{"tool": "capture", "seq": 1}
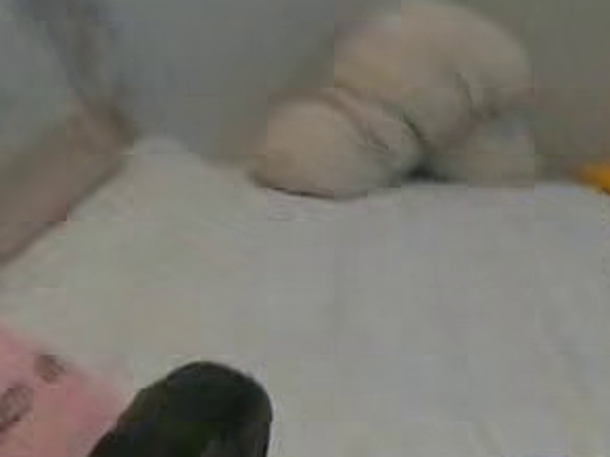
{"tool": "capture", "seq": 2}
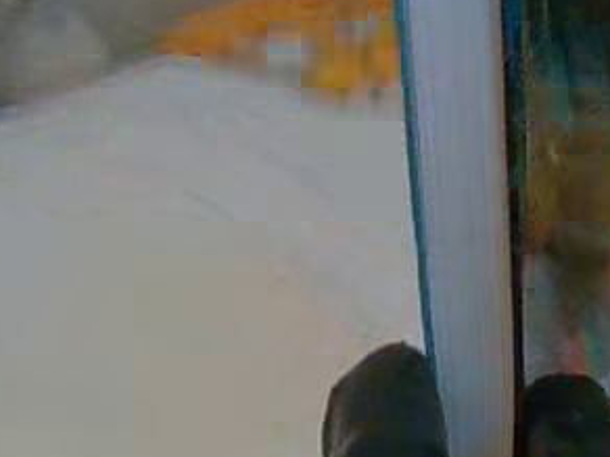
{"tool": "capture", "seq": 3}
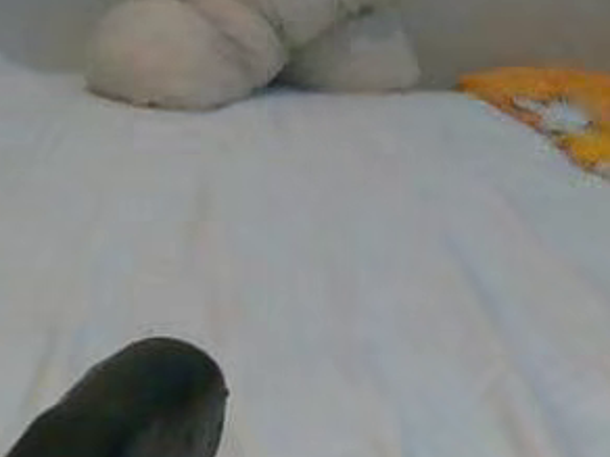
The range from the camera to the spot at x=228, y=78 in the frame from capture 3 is 106.8 cm.
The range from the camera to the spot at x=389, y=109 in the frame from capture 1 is 120.9 cm.
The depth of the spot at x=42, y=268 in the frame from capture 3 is 60.7 cm.
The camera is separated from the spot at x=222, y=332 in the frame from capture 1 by 72.7 cm.
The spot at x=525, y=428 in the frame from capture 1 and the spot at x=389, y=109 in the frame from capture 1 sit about 70.0 cm from each other.
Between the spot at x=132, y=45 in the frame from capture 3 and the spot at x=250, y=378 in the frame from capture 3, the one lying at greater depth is the spot at x=132, y=45 in the frame from capture 3.
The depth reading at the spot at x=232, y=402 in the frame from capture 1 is 9.7 cm.
